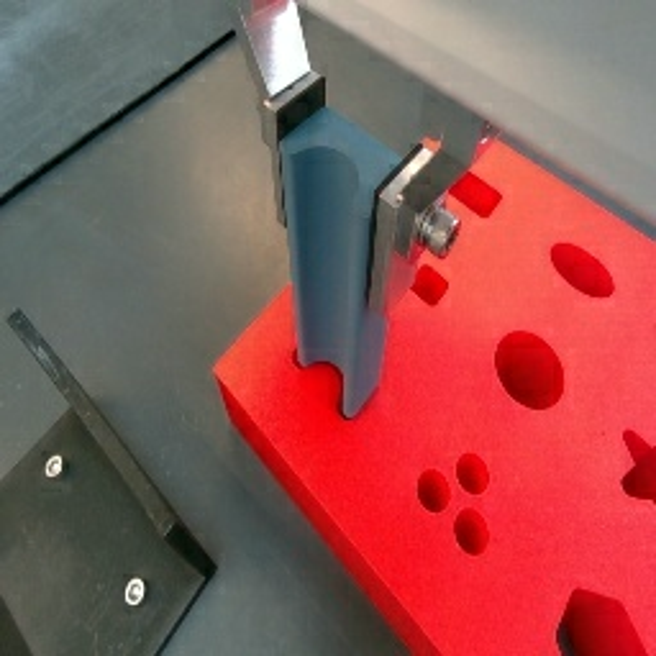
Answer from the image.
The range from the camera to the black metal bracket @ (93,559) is 20.5 cm.
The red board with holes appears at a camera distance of 18.0 cm.
